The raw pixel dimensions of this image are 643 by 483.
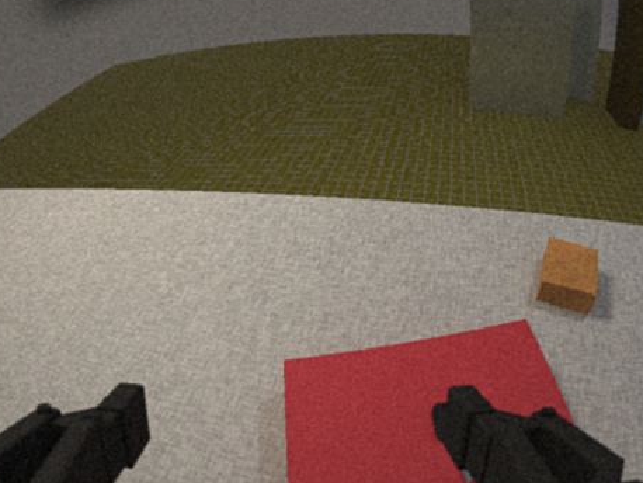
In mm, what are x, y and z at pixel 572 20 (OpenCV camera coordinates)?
(1400, -1217, 1851)

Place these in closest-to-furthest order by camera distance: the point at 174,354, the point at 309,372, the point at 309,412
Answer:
the point at 309,412 → the point at 309,372 → the point at 174,354

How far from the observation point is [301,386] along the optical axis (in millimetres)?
266

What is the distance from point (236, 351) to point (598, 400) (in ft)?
0.967

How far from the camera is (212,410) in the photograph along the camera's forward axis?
299 millimetres

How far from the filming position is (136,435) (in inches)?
4.41

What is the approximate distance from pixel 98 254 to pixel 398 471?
0.424 m

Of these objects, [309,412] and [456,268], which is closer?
[309,412]

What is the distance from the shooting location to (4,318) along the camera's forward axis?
0.400 m

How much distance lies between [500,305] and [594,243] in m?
0.149

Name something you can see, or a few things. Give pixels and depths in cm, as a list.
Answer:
- box (388, 430): 23.5 cm

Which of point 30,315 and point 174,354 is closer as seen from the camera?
point 174,354

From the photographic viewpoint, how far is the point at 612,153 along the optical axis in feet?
6.195

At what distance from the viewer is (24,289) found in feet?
1.429

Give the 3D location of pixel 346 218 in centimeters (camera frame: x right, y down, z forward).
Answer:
(2.7, -2.5, 46.6)

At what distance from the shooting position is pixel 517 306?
0.341m

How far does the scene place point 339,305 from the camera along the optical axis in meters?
0.369

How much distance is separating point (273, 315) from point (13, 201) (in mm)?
605
